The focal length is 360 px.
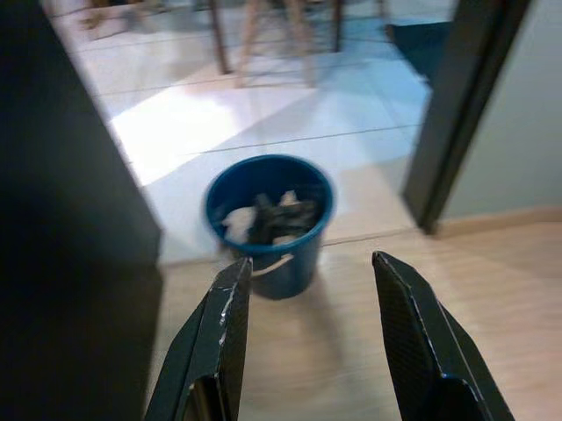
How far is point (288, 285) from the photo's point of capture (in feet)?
2.74

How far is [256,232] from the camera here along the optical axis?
0.85 metres

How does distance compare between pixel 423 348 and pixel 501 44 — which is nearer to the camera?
pixel 423 348

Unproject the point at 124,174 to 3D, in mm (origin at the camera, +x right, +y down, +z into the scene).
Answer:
(-366, -80, 816)

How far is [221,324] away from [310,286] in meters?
0.87

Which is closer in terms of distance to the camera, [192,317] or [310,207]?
[192,317]

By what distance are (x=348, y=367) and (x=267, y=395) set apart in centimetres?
19.0

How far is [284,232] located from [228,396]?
765 mm

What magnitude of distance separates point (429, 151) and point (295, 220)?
398 mm

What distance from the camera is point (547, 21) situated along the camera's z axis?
561 millimetres

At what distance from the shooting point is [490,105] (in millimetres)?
693

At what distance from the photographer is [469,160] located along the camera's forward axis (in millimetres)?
792

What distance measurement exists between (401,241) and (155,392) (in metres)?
1.00

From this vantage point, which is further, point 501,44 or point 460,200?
point 460,200

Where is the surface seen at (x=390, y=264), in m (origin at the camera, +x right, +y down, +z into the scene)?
(0.029, 0.015, 0.097)

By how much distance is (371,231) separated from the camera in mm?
1030

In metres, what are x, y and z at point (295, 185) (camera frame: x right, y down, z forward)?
(0.028, -0.059, 0.898)

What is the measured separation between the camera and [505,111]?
69.7 centimetres

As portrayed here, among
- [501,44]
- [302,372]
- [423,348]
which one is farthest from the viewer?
[302,372]

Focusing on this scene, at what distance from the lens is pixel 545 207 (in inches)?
37.51

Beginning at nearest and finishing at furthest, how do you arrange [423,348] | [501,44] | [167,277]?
1. [423,348]
2. [501,44]
3. [167,277]

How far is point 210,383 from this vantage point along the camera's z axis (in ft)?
0.22

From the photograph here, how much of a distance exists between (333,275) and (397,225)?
258 mm
